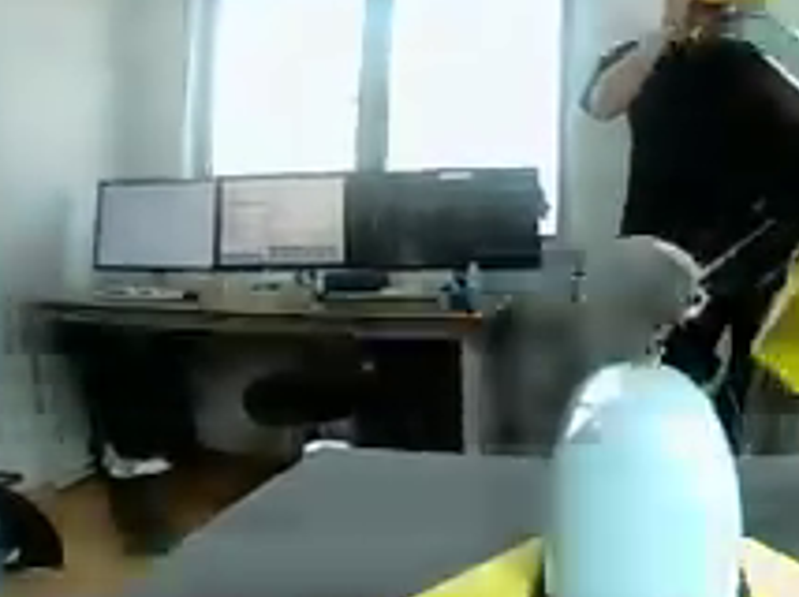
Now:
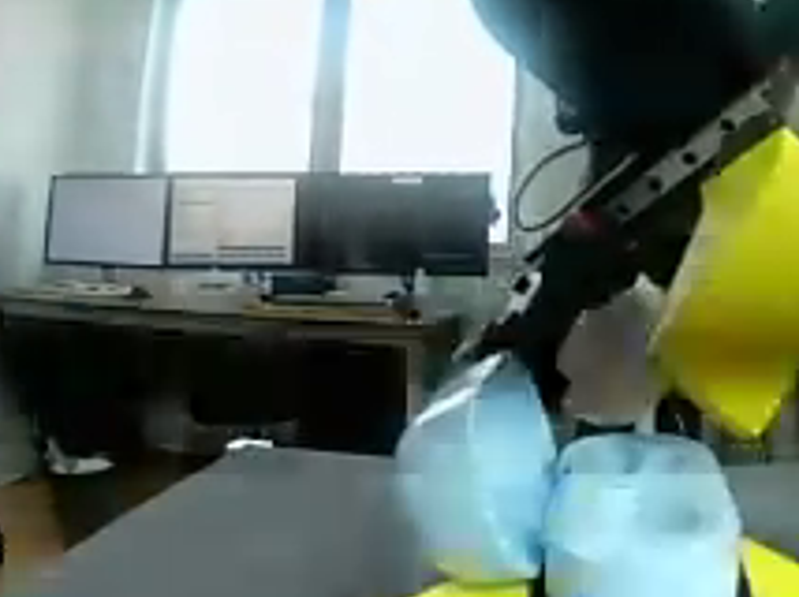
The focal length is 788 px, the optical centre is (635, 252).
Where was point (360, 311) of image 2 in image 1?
[414, 307]
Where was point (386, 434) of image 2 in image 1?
[446, 429]
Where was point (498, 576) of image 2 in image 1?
moved
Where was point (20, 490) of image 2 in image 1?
[77, 493]
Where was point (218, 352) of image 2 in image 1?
[273, 352]
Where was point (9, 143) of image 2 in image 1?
[54, 150]
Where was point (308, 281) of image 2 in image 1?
[360, 279]
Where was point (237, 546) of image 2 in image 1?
[327, 546]
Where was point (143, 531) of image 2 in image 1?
[233, 535]
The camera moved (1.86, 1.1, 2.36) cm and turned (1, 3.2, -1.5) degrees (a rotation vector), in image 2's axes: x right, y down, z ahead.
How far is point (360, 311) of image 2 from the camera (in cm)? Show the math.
Same point in image 1: (414, 307)
Lens distortion: too large to triangulate
Depth ≈ 213.2 cm
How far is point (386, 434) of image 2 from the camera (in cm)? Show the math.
Same point in image 1: (446, 429)
Lens distortion: too large to triangulate
Depth ≈ 212.2 cm
